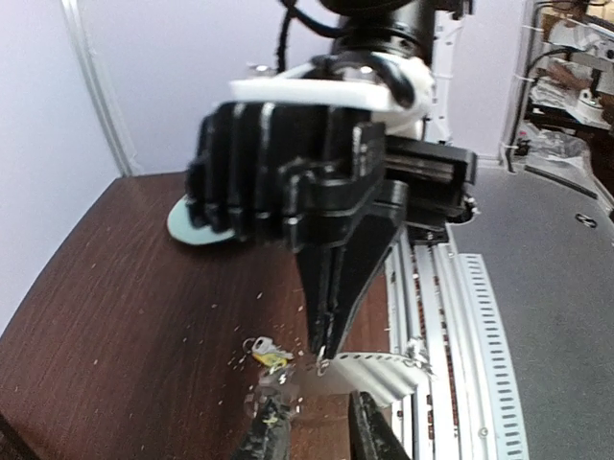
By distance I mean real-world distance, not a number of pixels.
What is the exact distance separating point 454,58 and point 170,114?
0.68m

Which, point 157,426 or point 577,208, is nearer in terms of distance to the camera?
point 157,426

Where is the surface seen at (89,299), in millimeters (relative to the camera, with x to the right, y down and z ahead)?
(-396, 105, 463)

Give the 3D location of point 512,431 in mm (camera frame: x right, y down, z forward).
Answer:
(220, 216, 272)

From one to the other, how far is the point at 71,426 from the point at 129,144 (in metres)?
0.73

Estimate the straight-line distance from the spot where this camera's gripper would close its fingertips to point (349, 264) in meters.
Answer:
0.06

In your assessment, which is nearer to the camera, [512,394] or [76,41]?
[512,394]

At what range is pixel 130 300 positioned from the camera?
18.09 inches

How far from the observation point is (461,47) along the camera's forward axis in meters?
0.54

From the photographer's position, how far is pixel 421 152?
0.379 ft

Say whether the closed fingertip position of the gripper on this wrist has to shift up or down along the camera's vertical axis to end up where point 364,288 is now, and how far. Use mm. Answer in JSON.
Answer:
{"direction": "up", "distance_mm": 32}

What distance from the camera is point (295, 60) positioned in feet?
1.99

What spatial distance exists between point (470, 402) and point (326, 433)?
16.7cm

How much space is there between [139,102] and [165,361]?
0.65 meters

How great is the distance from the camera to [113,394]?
33.9 centimetres

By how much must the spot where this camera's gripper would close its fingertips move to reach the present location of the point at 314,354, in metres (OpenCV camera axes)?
(-0.002, 0.003, 0.056)

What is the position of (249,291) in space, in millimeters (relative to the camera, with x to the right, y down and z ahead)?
(-97, 77, 462)

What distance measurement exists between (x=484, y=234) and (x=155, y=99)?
2.600 ft

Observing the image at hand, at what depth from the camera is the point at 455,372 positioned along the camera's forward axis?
1.120ft

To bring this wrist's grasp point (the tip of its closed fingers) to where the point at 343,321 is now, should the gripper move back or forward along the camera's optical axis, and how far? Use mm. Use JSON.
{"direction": "forward", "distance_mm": 44}

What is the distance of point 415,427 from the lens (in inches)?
11.87

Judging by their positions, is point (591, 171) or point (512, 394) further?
point (591, 171)

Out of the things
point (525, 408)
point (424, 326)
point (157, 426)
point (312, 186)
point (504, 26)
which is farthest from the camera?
point (504, 26)

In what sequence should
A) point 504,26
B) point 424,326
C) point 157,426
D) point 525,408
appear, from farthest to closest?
point 504,26 > point 424,326 > point 157,426 > point 525,408

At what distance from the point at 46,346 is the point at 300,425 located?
0.44m

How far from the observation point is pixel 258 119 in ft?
0.16

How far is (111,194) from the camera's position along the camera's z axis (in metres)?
0.72
